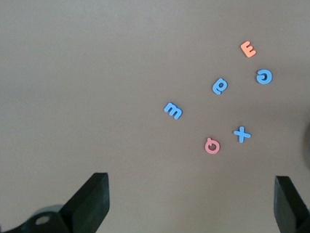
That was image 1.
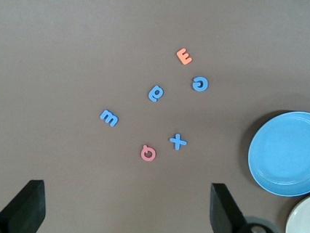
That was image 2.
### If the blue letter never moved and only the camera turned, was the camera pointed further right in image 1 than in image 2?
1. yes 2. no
2

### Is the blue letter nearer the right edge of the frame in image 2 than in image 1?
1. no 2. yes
1

